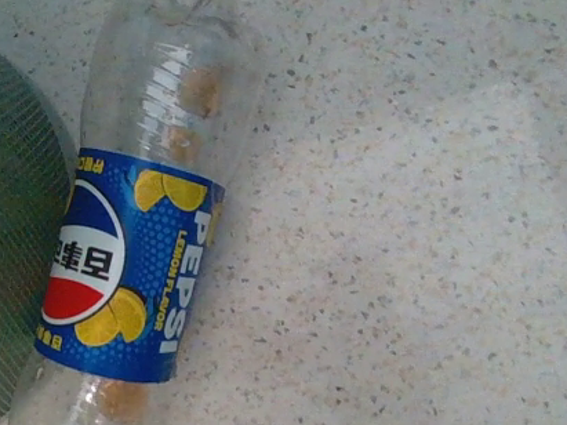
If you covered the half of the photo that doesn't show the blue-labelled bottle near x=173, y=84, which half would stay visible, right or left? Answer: Left
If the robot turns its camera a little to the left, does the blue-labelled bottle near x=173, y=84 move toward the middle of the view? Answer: Yes
